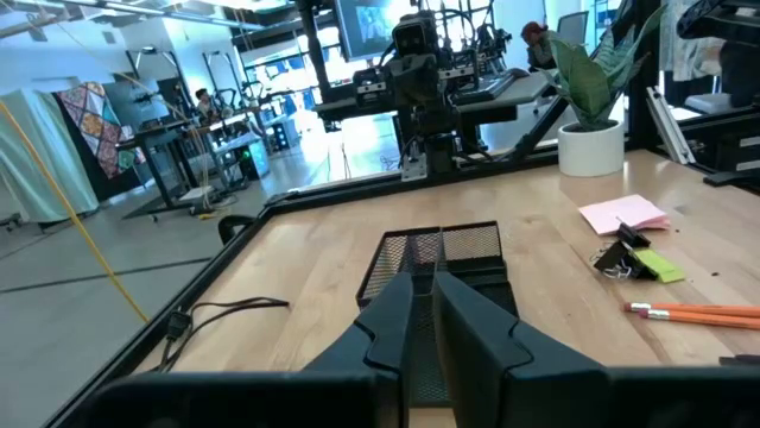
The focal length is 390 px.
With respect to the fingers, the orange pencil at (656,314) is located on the right.
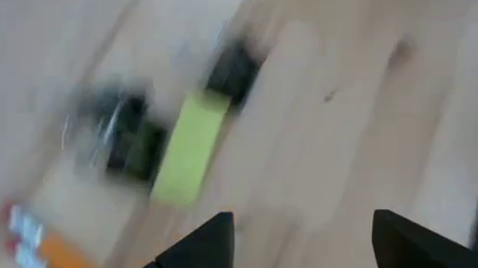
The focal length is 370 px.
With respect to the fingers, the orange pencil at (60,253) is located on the left.
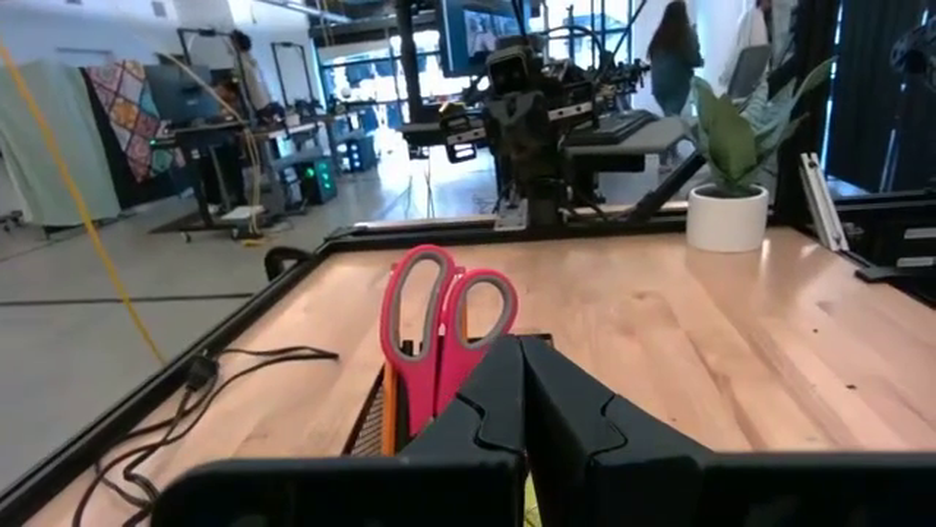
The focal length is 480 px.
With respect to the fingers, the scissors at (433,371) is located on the left.
